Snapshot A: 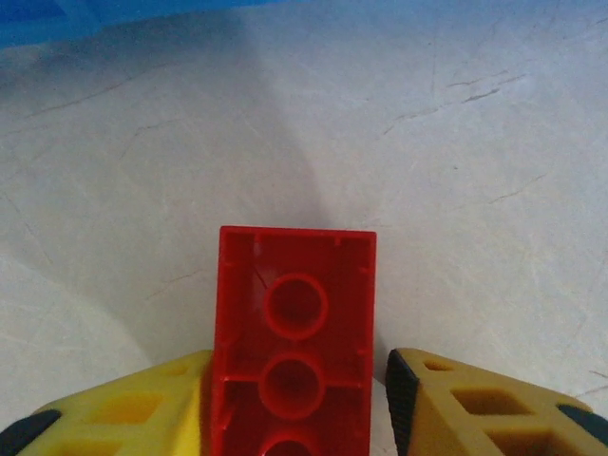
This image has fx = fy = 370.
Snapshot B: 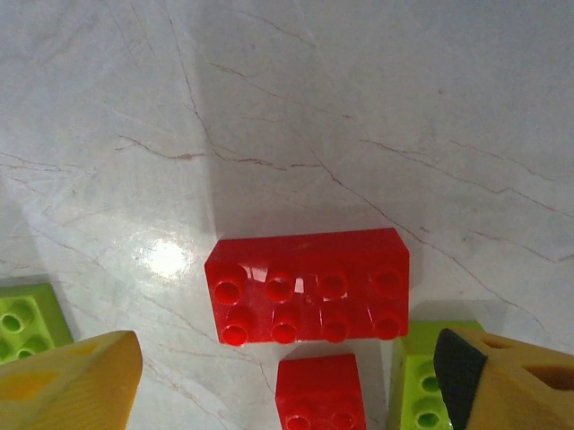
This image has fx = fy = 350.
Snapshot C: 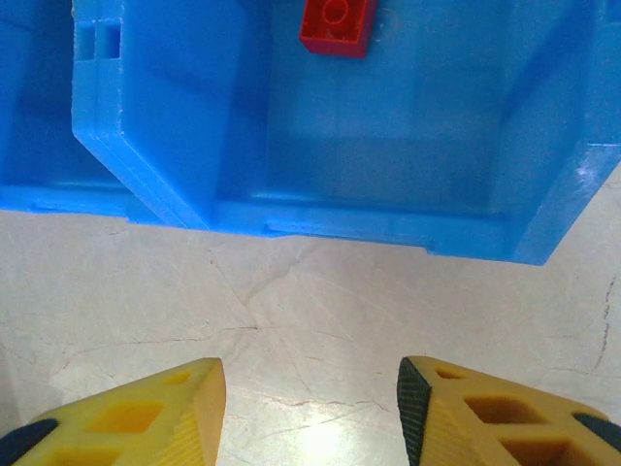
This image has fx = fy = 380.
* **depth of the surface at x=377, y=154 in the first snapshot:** 3.9 inches
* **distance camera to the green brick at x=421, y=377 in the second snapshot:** 4.6 inches
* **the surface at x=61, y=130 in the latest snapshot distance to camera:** 10.6 inches
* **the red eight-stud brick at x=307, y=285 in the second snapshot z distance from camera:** 4.4 inches
